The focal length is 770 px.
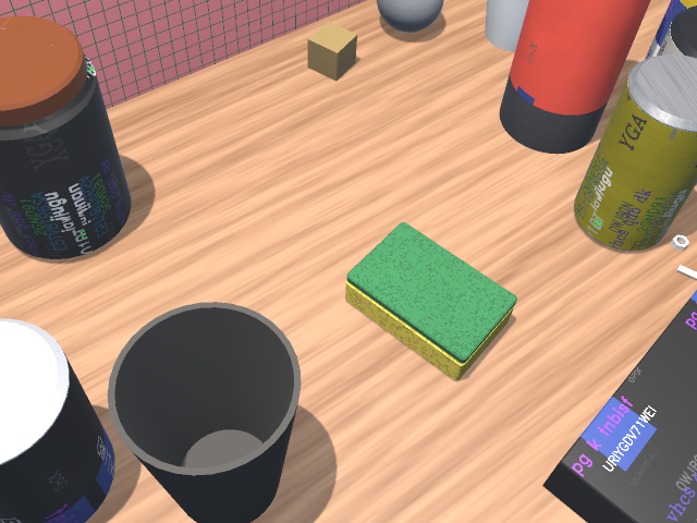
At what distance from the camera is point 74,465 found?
36.3 cm

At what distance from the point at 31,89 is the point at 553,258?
0.343 m

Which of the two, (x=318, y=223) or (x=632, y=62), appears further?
(x=632, y=62)

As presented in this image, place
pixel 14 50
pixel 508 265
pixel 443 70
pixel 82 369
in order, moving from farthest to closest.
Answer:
pixel 443 70, pixel 508 265, pixel 82 369, pixel 14 50

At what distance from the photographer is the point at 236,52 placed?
2.871 ft

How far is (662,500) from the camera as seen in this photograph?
0.391 meters

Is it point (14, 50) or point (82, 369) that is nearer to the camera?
point (14, 50)

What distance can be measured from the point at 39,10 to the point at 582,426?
1.903 feet

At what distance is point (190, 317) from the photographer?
35.9cm

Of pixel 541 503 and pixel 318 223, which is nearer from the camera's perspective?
pixel 541 503

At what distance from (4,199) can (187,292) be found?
0.401 ft

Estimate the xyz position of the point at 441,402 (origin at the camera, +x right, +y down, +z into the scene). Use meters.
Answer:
(0.056, 0.084, 0.459)

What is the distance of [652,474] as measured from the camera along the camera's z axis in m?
0.399

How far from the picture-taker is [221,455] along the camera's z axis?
42.9 centimetres

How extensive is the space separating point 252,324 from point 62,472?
11.1cm

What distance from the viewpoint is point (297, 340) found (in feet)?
1.572

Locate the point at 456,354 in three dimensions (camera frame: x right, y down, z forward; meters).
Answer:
(0.063, 0.054, 0.446)

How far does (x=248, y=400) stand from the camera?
0.411 metres

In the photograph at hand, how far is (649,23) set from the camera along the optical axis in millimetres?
685

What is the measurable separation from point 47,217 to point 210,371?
157 mm

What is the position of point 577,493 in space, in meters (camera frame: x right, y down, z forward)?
(0.122, 0.123, 0.407)

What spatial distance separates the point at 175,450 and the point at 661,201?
1.085ft

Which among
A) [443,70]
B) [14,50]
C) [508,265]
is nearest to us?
[14,50]
